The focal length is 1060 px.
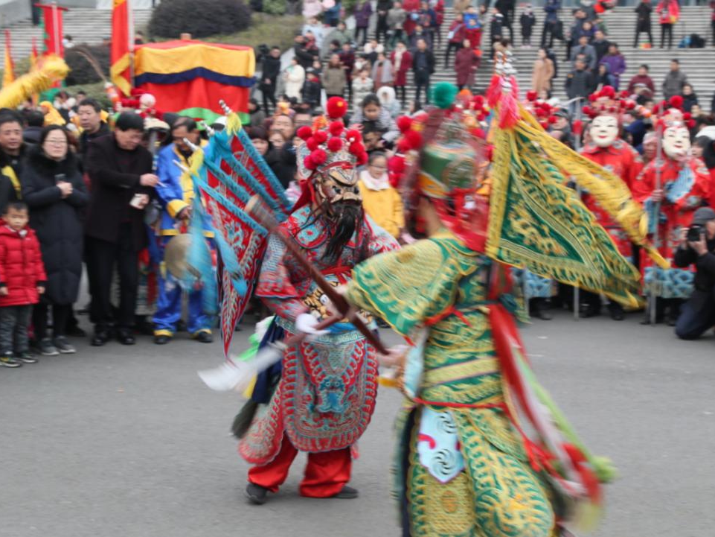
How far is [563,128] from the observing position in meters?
12.0

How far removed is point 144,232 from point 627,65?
15960mm

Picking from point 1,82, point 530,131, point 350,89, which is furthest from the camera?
point 1,82

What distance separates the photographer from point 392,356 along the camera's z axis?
402cm

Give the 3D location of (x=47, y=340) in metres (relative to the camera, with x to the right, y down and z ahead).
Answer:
(-2.57, 0.60, 8.82)

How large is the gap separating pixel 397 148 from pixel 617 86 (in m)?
15.5

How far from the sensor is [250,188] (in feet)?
17.8

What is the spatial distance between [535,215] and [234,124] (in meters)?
2.08

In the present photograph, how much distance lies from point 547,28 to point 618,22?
12.4ft

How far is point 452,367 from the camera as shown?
385 cm

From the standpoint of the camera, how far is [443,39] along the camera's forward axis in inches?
952

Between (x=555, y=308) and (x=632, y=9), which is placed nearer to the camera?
(x=555, y=308)

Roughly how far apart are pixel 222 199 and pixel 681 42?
20.8 m

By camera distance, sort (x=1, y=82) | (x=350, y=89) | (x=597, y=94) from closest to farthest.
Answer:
1. (x=597, y=94)
2. (x=350, y=89)
3. (x=1, y=82)

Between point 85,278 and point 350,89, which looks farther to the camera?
point 350,89

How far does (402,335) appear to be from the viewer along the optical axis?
12.7 ft

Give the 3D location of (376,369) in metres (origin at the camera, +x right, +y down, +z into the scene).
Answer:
(0.10, 0.52, 5.45)

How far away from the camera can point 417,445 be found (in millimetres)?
3907

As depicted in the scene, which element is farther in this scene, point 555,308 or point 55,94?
point 55,94

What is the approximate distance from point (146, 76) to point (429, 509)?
10599 mm

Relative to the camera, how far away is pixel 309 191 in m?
5.32

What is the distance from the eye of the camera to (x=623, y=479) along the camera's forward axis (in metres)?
5.92

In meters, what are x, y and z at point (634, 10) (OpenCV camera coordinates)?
(6.93, -6.44, 26.45)
